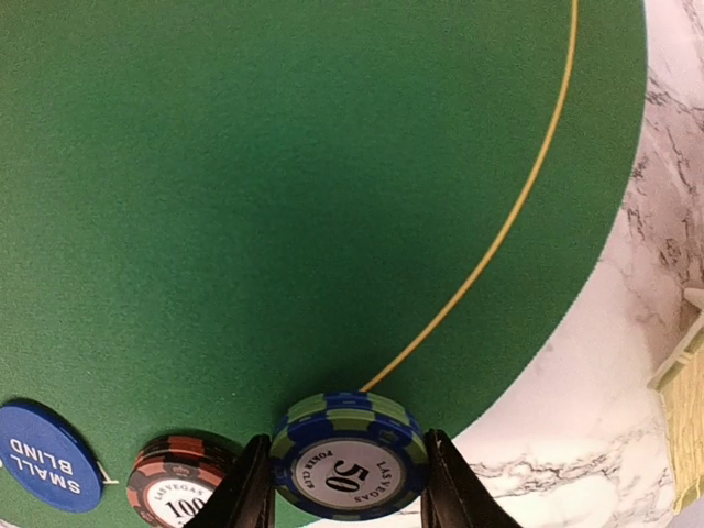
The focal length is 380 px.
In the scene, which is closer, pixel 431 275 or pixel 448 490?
pixel 448 490

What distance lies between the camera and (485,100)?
88 millimetres

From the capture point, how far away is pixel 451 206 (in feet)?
0.303

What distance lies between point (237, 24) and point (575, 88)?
0.312ft

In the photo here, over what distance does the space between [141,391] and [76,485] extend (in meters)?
0.055

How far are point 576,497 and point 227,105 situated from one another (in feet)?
0.687

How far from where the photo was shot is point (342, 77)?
0.271 ft

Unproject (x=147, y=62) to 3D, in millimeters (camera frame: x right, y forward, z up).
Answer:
(-48, 76, 49)

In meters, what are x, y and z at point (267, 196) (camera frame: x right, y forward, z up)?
(-0.018, 0.087, 0.015)

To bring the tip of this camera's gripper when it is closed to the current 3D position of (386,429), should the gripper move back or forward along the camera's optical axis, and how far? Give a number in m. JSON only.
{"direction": "back", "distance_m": 0.017}

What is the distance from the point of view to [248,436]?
99 mm

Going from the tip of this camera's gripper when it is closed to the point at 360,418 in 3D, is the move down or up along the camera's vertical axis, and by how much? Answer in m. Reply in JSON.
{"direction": "up", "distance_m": 0.018}

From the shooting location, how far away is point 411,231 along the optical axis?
9.2cm

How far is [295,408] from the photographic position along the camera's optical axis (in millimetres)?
87

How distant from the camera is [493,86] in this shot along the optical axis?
87mm

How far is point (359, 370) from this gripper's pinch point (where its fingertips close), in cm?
2.3

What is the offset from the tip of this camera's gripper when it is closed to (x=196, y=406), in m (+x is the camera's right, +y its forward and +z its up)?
(-0.042, 0.002, 0.011)

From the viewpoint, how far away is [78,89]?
7.4cm

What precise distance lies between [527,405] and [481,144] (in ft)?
0.284

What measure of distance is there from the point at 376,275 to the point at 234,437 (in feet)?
0.204

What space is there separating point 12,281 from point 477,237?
13.3 cm

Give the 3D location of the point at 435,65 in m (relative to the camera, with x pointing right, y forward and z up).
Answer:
(0.023, 0.084, 0.049)

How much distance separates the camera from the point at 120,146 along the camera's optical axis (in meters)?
0.079
